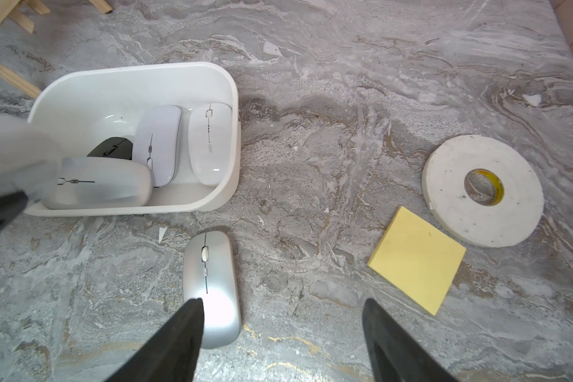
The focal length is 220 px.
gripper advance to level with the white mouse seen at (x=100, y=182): 14.6 centimeters
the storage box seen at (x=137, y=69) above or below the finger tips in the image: Above
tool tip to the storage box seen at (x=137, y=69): 30.3 centimeters
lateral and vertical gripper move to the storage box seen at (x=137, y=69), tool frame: Left: 17.8 centimeters, up: 9.0 centimeters
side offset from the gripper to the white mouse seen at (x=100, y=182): Left: 20.0 centimeters
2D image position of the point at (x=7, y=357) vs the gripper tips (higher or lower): Lower
